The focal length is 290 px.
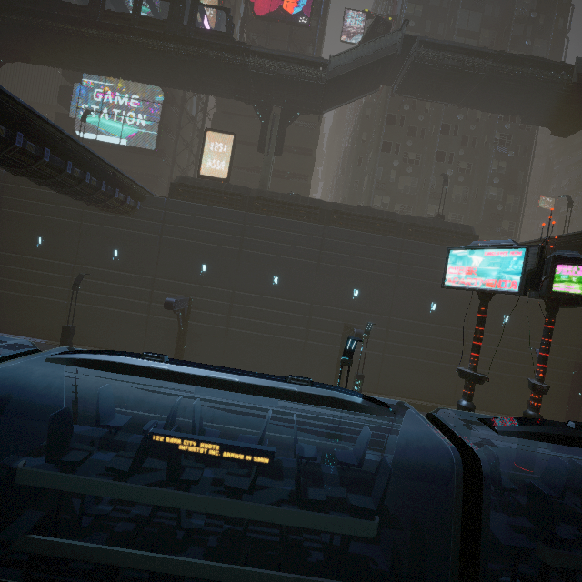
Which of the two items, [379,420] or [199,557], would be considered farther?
[379,420]

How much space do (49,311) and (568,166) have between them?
9297 cm

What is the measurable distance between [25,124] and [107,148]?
79.9ft

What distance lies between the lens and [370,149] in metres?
34.8

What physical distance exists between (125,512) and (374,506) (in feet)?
18.0

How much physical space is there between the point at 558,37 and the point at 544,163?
43628mm

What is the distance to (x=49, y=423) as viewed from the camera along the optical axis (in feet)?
15.4

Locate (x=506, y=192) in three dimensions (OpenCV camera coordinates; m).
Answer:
(23.70, -10.83, 31.94)

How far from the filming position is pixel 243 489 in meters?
4.71

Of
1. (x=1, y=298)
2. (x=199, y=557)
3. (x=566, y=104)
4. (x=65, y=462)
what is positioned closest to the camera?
(x=65, y=462)

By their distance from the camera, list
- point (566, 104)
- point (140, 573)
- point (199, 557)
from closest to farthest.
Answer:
1. point (140, 573)
2. point (199, 557)
3. point (566, 104)

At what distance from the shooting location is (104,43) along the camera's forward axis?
22.6 m

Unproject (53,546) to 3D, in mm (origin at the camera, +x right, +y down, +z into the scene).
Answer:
(-3585, 3845, 4387)

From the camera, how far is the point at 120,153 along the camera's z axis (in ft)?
105

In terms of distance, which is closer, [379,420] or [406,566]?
[406,566]

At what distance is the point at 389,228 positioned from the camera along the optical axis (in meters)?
22.4

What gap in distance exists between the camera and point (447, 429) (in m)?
5.69

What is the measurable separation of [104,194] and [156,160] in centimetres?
1726

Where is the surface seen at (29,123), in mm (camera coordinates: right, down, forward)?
(-10578, -6788, 11773)

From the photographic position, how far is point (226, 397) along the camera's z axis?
6.59 metres

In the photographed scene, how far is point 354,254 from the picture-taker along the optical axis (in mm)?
21969

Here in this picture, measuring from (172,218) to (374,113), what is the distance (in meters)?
29.2

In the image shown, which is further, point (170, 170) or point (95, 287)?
point (170, 170)
